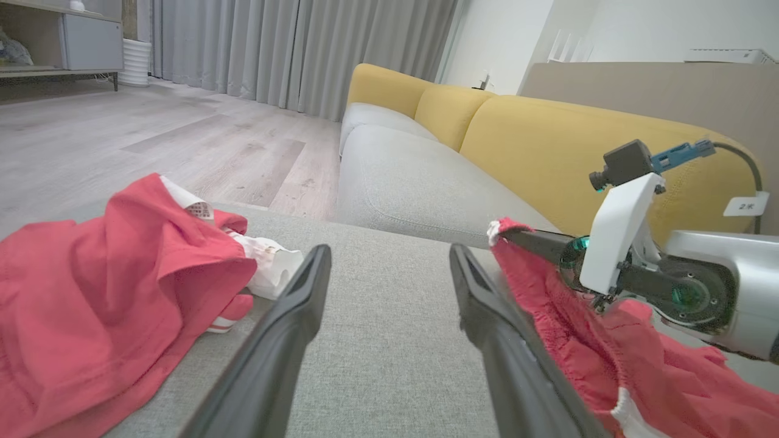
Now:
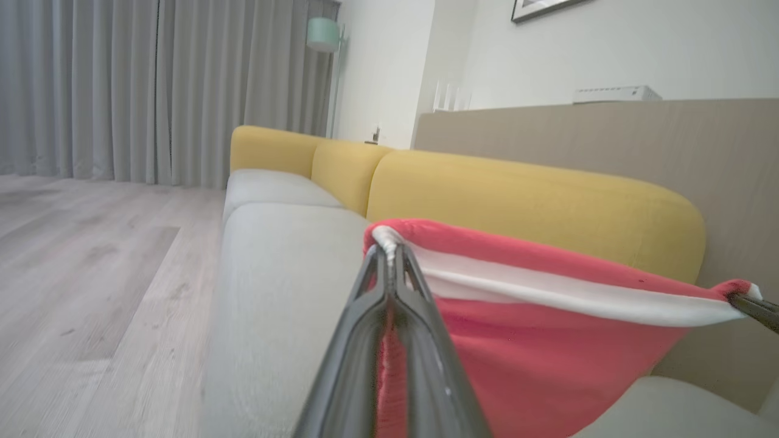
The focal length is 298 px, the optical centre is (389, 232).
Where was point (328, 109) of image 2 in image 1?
[442, 56]
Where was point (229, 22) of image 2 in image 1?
out of view
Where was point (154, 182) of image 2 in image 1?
[285, 107]
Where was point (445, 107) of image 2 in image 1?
[561, 58]
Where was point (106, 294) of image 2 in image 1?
[260, 173]
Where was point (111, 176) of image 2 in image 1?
[253, 97]
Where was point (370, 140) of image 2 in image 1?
[477, 86]
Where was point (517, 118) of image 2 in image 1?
[628, 73]
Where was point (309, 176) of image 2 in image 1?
[413, 116]
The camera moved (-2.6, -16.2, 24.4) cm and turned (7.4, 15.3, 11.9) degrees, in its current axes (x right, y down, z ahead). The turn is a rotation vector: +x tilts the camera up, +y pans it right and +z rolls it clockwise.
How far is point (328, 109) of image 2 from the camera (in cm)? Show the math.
In image 1: (442, 56)
Lens distortion: small
Without the rotation = (442, 56) rotated by (-7.4, -15.3, -11.9) degrees = (330, 105)
Disparity in y = 105 - 109 = -4 px, too small to triangulate
Depth ≈ 322.7 cm
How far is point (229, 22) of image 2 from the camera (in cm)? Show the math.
In image 1: out of view, so can't triangulate
Depth ≈ 261.8 cm
